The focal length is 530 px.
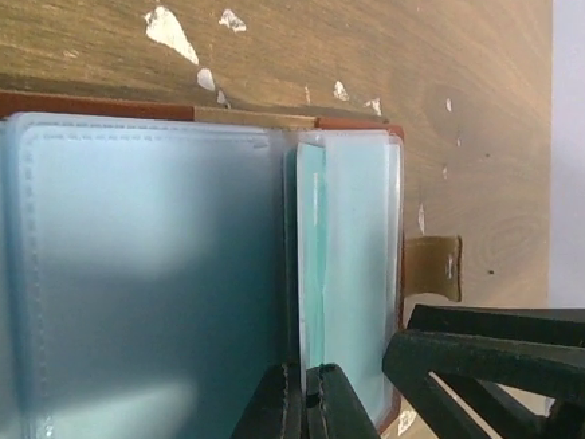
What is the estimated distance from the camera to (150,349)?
0.086 meters

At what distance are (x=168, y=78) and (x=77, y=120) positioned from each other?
29 mm

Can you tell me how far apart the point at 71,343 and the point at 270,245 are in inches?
1.84

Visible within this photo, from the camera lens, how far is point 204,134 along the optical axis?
95 millimetres

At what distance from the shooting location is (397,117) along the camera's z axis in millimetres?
191

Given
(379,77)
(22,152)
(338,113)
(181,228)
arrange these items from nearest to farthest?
1. (22,152)
2. (181,228)
3. (338,113)
4. (379,77)

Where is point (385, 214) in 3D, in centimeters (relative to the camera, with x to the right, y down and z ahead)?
(2.9, -0.2, 16.3)

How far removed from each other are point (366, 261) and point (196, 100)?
0.072 metres

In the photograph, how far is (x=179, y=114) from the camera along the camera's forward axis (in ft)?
0.330

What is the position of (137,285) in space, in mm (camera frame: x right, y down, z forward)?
(-24, 10, 83)

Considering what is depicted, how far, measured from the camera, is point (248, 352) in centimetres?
10.7

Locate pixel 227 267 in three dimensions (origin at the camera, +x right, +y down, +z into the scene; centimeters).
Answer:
(-1.2, 0.9, 10.1)

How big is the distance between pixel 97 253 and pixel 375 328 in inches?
4.00

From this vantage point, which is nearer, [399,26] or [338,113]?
[338,113]

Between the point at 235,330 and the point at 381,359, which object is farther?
the point at 381,359

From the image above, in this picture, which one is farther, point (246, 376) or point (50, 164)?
point (246, 376)

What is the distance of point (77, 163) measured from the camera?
0.072 metres

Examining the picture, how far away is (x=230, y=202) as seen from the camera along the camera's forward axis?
0.101 metres

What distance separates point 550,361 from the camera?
0.138m

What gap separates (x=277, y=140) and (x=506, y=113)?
280mm

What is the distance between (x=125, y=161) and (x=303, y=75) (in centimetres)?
7.0

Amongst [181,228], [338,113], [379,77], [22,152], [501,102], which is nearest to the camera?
[22,152]

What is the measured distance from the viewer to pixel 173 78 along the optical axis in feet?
0.327
